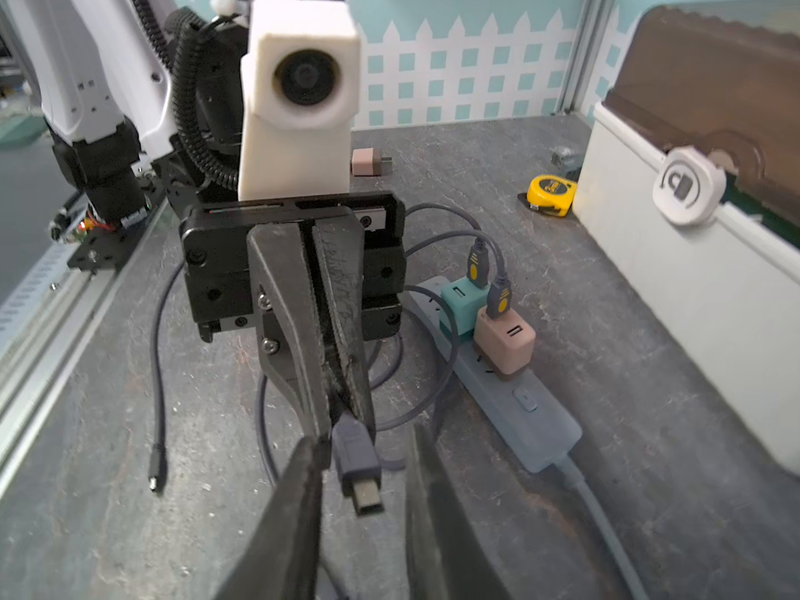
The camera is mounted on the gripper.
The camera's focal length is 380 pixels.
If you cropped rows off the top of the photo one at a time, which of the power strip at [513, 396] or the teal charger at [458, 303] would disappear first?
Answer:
the teal charger
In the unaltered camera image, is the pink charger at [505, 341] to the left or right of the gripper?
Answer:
right
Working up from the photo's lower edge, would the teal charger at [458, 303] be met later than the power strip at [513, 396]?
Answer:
yes
